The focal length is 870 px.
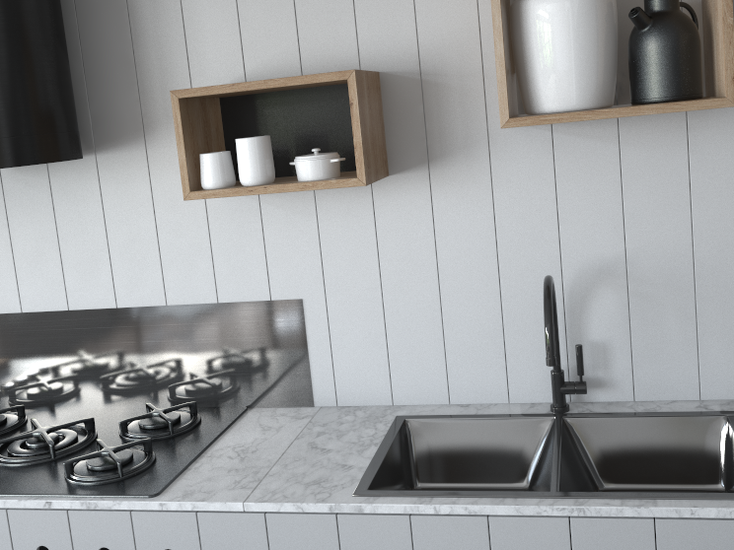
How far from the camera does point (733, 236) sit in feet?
6.66

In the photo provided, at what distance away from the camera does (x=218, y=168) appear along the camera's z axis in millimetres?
2047

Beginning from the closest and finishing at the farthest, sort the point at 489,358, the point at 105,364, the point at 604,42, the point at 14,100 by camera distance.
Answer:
1. the point at 604,42
2. the point at 14,100
3. the point at 489,358
4. the point at 105,364

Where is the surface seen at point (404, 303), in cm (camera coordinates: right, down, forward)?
(10, 7, 225)

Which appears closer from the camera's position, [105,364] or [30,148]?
[30,148]

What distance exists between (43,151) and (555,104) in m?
1.20

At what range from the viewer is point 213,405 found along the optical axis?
2437mm

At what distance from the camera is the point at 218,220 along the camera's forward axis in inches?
91.4

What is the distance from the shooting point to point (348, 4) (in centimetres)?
213

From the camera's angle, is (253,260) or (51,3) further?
(253,260)

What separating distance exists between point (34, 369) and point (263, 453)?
0.88 metres

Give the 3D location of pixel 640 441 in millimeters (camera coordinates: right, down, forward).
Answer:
(640, 387, 2056)

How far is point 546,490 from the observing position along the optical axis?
181cm

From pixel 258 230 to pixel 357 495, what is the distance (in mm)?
807

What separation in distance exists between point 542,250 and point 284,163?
692 millimetres

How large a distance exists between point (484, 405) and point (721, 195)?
0.77 meters

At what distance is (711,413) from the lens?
6.65ft

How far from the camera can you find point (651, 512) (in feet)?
5.33

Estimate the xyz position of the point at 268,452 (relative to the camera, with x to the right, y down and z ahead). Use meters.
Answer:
(-0.23, 0.42, 2.08)

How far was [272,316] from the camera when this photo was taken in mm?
2341

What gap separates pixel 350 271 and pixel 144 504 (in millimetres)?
762

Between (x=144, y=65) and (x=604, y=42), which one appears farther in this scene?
(x=144, y=65)

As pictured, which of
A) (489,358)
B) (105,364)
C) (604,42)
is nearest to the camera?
(604,42)
